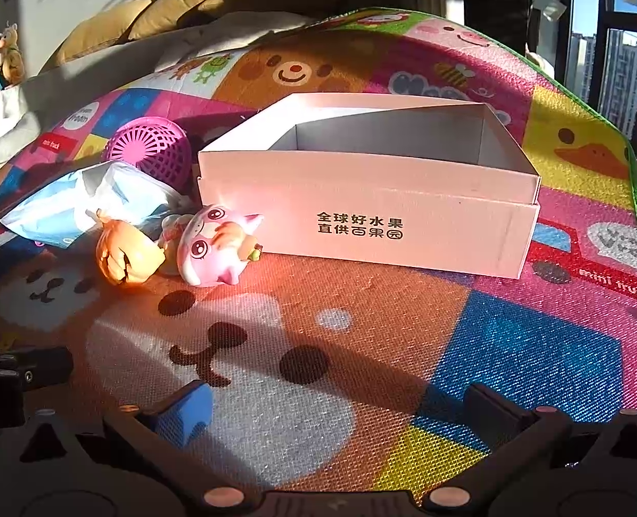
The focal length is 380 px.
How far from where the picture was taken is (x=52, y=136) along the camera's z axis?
53.0cm

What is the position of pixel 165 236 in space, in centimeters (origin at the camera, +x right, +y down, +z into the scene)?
(-9.1, -1.4, 21.5)

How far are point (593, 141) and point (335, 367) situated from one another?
16.58 inches

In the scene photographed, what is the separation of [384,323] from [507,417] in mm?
96

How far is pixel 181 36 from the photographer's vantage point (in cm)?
94.7

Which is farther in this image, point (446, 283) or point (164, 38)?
point (164, 38)

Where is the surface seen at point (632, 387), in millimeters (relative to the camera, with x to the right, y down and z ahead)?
(157, 61, 136)

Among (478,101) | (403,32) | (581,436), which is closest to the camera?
(581,436)

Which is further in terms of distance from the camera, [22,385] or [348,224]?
[348,224]

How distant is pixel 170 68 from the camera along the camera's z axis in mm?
541

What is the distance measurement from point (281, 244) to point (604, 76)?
333.2cm

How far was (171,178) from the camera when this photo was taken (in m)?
0.282

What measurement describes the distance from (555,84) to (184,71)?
535 mm

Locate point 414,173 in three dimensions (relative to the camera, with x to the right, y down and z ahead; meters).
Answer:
(0.050, -0.045, 0.192)

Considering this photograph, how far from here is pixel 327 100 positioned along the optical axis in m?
0.362

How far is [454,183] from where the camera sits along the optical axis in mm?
189

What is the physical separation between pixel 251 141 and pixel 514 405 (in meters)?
0.259

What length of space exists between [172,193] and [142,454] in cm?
21.6

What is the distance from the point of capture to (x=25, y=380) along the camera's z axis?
0.411 ft

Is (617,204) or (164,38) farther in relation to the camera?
(164,38)

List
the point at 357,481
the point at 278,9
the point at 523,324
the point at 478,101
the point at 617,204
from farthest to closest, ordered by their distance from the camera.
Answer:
the point at 278,9 → the point at 478,101 → the point at 617,204 → the point at 523,324 → the point at 357,481

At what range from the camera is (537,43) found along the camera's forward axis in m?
2.705

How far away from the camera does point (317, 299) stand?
204 mm
